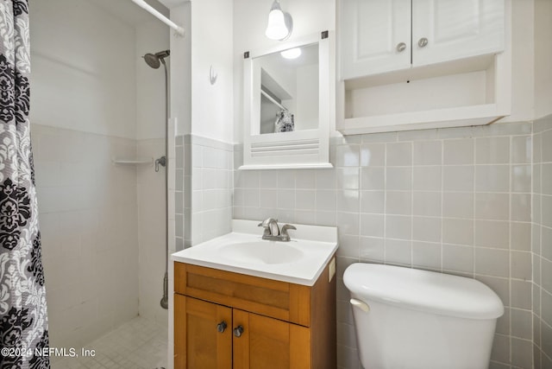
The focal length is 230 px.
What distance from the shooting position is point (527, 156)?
90 cm

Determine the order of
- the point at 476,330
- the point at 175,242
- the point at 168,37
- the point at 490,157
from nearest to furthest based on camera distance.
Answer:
the point at 476,330
the point at 490,157
the point at 175,242
the point at 168,37

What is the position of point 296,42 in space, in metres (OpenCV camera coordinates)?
(0.11, -0.78, 1.26)

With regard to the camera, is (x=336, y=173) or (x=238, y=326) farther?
(x=336, y=173)

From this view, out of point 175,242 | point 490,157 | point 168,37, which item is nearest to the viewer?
point 490,157

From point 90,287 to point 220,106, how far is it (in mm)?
1447

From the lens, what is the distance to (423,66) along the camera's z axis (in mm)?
880

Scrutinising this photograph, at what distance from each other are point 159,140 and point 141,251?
2.82 ft

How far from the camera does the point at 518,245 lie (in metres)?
0.92

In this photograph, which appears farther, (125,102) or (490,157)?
(125,102)

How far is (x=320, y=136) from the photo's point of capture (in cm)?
121

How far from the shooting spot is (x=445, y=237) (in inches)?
40.1

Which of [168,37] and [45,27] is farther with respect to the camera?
[168,37]

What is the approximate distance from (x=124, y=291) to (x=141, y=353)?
444 millimetres

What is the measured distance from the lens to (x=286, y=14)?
49.9 inches

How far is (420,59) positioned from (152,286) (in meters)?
2.12

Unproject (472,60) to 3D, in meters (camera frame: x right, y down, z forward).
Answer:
(0.74, -0.47, 0.86)

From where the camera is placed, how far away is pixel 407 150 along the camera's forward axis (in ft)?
3.52

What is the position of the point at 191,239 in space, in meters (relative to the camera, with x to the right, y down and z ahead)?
(-0.42, 0.27, 1.13)

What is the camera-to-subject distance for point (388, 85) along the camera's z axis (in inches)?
43.0

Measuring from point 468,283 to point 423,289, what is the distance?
224 millimetres

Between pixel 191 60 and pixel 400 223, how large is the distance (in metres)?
1.29

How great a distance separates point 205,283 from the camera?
958 mm
